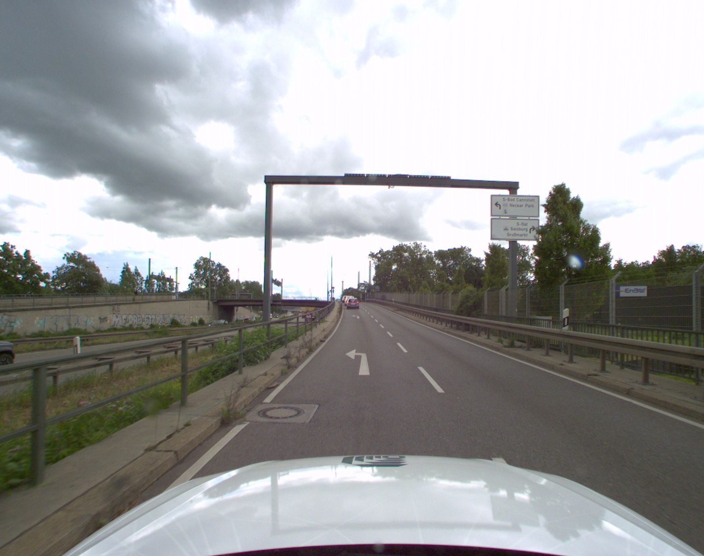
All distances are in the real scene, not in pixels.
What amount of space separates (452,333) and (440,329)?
10.4 ft

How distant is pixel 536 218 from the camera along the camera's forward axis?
16.6 meters

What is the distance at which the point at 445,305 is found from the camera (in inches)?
1129

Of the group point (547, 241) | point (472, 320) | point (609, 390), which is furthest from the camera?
point (472, 320)

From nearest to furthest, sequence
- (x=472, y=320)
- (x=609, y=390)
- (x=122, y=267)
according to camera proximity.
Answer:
(x=609, y=390) → (x=472, y=320) → (x=122, y=267)

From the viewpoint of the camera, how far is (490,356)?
11.7 metres

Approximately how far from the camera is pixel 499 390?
22.7 ft

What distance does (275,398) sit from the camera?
6.56 m

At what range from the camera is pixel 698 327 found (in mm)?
6948

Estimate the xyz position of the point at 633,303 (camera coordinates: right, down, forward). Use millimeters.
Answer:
(6559, 576, 8747)

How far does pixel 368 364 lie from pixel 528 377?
398 cm

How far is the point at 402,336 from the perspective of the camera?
61.3 feet

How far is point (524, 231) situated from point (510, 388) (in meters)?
12.1

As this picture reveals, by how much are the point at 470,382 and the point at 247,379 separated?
14.6 ft

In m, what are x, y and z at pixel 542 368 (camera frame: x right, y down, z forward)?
(4.75, 2.23, 9.34)

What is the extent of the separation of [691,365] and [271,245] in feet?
49.7

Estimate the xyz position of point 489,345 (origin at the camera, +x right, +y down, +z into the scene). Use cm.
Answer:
(513, 249, 1405)

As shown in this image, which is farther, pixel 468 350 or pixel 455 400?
pixel 468 350

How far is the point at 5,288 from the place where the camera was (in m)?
53.4

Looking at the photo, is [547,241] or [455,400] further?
[547,241]

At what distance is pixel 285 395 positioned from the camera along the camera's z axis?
6.76 meters

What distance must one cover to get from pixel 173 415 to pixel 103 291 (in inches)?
3184

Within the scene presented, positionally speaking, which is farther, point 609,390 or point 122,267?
point 122,267
